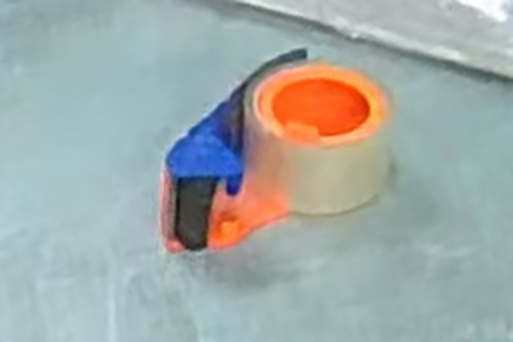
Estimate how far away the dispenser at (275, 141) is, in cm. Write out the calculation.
Opposite edges: (162, 181), (390, 110)
Actual size ≈ 14.1 cm
Size in the image = √((390 - 162)² + (181 - 110)²) = 239 px
Focal length ≈ 1280 px
Depth = focal length × actual size / size in the image = 1280 × 14.1 / 239 = 75.5 cm
